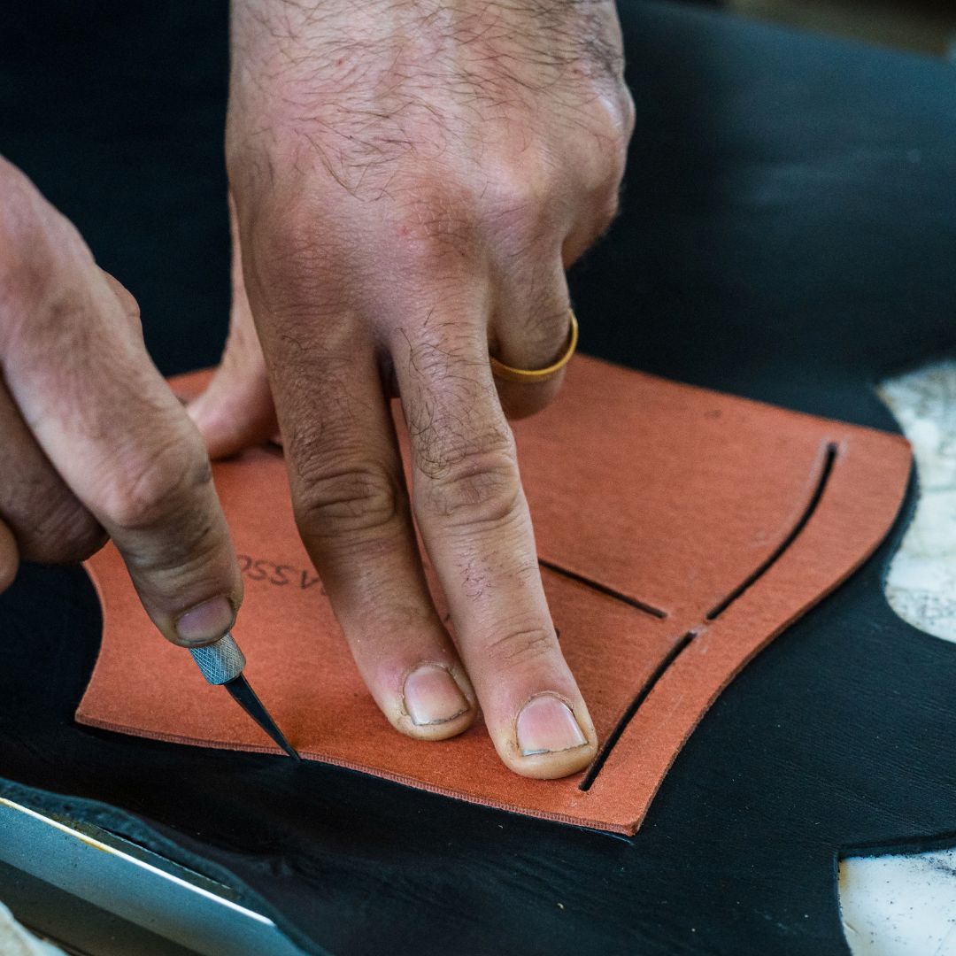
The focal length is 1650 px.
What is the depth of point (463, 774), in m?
0.29
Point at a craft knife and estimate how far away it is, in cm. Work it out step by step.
Location: (234, 681)
Endpoints: (206, 644), (296, 759)
Apparent size = √((296 − 206)² + (759 − 644)²) = 146 px
Physical size ≈ 2.5 cm
Distance = focal length × physical size ÷ apparent size = 1650 × 2.5 ÷ 146 = 28.3 cm
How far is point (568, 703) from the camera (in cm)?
29.2
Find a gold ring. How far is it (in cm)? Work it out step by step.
Location: (537, 372)
Endpoints: (504, 381), (576, 343)
Apparent size = √((576 − 504)² + (381 − 343)²) = 81 px
Physical size ≈ 1.7 cm
Distance = focal length × physical size ÷ apparent size = 1650 × 1.7 ÷ 81 = 34.6 cm
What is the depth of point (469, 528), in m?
0.30
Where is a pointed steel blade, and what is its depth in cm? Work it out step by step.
Location: (258, 712)
Endpoints: (231, 680), (297, 759)
Apparent size = √((297 − 231)² + (759 − 680)²) = 103 px
Physical size ≈ 1.8 cm
Distance = focal length × physical size ÷ apparent size = 1650 × 1.8 ÷ 103 = 28.8 cm
